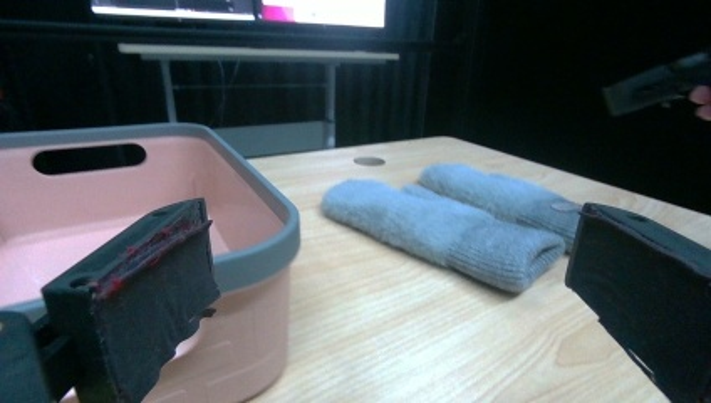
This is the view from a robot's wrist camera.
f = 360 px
Operator: how long is the grey cloth located at [502, 252]
Reply in plain English.
Robot: Roughly 21.0 centimetres at its longest.
